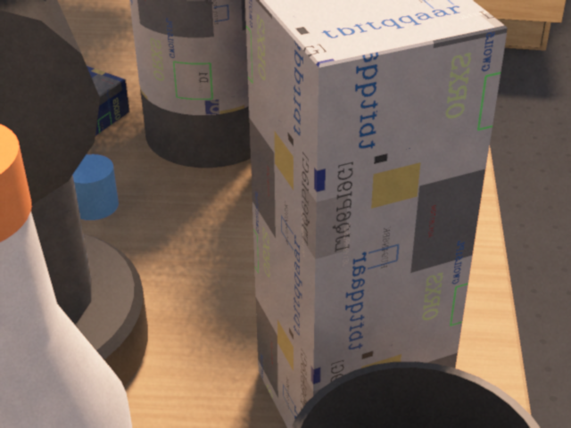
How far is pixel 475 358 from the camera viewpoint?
47.8 cm

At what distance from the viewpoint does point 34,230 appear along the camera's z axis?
0.231m

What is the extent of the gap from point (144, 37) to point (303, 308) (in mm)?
260

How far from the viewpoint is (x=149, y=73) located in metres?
0.582

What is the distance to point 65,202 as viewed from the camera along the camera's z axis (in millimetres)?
416

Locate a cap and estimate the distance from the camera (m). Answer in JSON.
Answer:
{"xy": [95, 187], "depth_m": 0.553}

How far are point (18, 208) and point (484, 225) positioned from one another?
1.272 ft

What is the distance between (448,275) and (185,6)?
248 mm

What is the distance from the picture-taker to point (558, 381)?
1261 mm

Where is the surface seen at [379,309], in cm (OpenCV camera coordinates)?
(3.7, 3.8, 37.4)

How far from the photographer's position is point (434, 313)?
1.274ft

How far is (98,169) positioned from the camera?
0.560 meters

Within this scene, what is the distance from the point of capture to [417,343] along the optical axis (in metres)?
0.396

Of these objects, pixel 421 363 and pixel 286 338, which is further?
pixel 286 338

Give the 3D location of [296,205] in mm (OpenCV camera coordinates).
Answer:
(4, -3, 349)

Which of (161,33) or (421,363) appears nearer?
(421,363)

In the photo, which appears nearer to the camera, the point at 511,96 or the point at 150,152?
the point at 150,152

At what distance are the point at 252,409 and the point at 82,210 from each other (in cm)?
18.0
